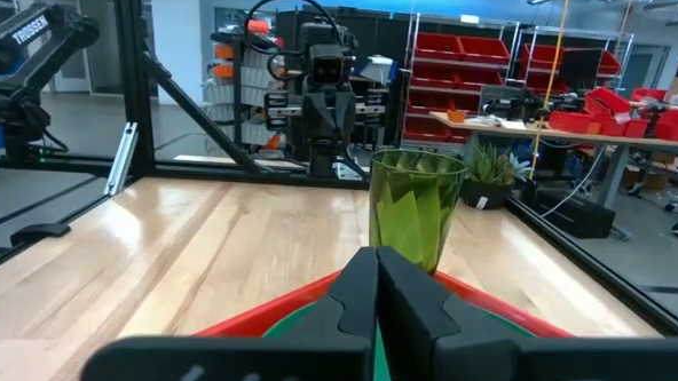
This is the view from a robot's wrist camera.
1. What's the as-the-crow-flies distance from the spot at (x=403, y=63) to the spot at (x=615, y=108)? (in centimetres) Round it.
194 centimeters
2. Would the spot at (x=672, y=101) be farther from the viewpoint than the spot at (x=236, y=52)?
yes
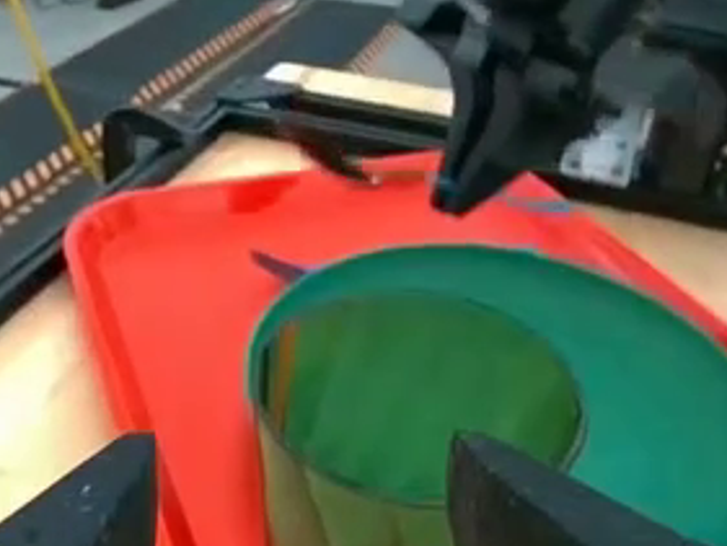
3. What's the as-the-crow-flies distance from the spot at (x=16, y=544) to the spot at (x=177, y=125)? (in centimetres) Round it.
64 centimeters
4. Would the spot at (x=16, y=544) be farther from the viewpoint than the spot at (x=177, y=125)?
no
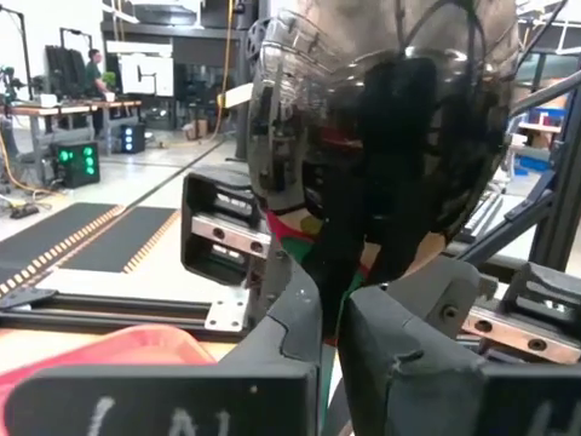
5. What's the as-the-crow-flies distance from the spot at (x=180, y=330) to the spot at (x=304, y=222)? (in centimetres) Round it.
48 centimeters
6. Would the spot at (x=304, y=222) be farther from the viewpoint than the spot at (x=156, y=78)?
no
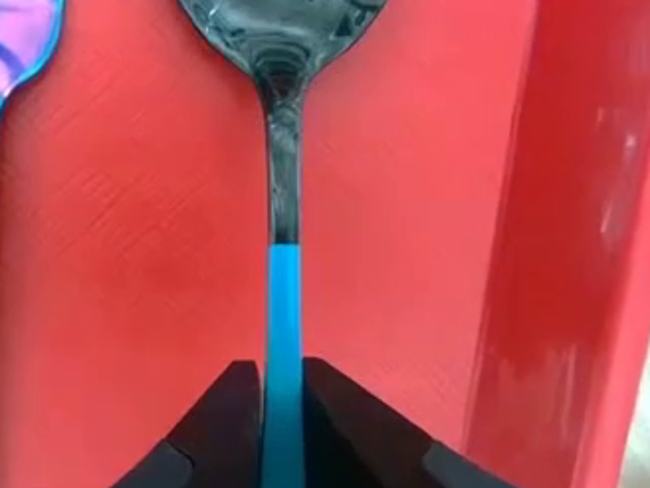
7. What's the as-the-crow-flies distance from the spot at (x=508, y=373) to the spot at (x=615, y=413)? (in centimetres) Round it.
2 centimeters
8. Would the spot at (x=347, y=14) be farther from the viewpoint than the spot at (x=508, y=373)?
no
